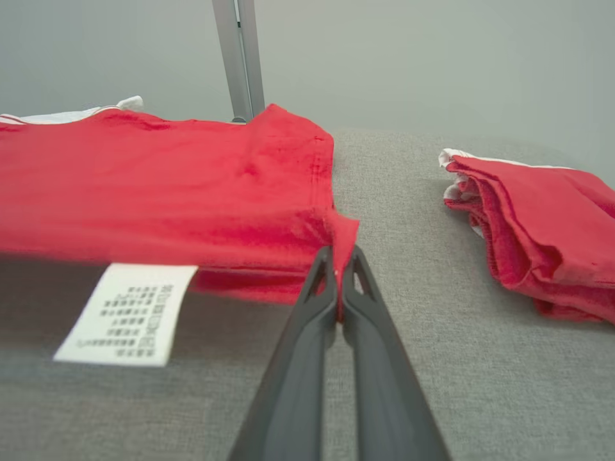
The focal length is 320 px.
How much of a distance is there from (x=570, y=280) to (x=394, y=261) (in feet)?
0.322

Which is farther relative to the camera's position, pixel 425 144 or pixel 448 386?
pixel 425 144

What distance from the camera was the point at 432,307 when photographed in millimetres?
189

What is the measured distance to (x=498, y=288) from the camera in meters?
0.199

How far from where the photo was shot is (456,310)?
18.8cm

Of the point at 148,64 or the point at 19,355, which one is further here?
the point at 148,64

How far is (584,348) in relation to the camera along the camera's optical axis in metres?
0.169

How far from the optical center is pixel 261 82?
66.9cm

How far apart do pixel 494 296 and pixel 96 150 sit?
1.152 feet

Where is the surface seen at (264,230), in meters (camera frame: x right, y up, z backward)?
(-0.016, 0.000, -0.122)

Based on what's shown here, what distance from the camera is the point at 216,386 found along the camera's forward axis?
16.0cm

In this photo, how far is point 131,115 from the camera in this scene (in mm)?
375

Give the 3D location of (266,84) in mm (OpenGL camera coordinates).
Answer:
(-88, 310, -672)

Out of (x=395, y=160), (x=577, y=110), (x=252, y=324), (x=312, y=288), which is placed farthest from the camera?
(x=577, y=110)

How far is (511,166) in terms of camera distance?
8.72 inches

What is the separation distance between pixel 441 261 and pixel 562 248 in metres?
0.075

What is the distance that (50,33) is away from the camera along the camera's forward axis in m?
0.633

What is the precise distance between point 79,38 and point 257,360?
2.571 feet

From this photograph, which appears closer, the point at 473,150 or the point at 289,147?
the point at 289,147

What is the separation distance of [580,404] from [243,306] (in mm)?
186

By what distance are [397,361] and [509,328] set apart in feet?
0.517

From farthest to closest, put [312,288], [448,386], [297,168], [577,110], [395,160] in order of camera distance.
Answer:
[577,110] > [395,160] > [297,168] > [448,386] > [312,288]

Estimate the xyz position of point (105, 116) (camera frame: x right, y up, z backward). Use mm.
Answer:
(-234, 133, -372)
